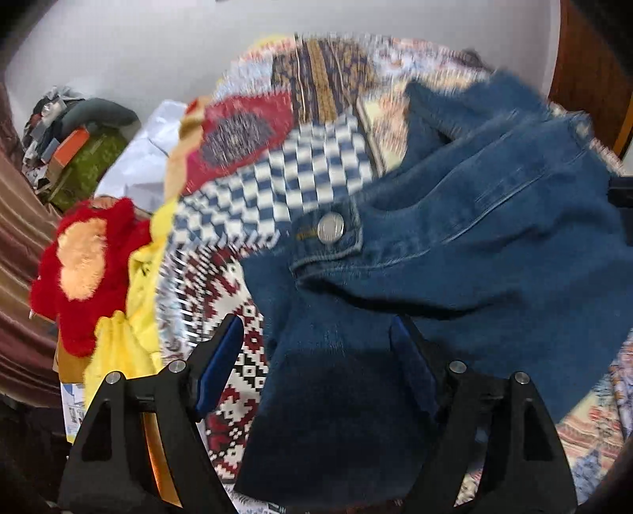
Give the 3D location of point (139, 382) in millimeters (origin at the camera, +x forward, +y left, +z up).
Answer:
(60, 64, -46)

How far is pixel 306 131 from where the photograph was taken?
25.0 cm

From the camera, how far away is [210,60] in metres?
0.861

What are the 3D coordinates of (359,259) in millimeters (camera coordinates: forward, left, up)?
(144, -25, -3)

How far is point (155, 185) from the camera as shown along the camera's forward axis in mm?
433

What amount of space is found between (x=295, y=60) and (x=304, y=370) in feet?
1.656

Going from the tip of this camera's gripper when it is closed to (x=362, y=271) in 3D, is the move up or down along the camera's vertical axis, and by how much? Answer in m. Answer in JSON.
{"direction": "up", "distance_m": 0.025}

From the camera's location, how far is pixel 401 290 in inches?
5.23

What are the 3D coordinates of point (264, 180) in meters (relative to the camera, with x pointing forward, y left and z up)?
(0.229, 0.052, 0.074)

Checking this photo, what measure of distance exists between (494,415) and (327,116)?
1.147ft

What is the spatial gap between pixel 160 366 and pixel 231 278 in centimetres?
10.5

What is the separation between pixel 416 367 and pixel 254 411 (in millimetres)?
149

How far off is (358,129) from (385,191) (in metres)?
0.106

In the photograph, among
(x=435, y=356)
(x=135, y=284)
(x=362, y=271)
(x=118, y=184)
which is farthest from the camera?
(x=118, y=184)

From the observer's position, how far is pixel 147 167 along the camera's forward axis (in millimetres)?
461

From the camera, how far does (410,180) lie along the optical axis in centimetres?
16.0

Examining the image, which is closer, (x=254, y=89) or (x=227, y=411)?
(x=227, y=411)

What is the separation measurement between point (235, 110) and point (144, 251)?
0.869 ft

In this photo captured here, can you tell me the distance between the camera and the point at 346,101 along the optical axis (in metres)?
0.308

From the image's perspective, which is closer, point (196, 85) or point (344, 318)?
point (344, 318)

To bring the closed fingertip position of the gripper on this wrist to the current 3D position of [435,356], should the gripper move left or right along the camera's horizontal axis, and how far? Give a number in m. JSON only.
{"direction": "right", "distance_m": 0.043}

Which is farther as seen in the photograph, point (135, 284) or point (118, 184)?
point (118, 184)

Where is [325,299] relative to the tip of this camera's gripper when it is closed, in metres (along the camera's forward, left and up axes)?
(0.027, -0.005, 0.005)

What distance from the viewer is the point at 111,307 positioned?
24.8 centimetres

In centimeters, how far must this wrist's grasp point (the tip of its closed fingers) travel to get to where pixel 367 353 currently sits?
3.7

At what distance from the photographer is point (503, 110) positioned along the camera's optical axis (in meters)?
0.150

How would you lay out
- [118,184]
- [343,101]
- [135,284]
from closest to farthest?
[135,284]
[343,101]
[118,184]
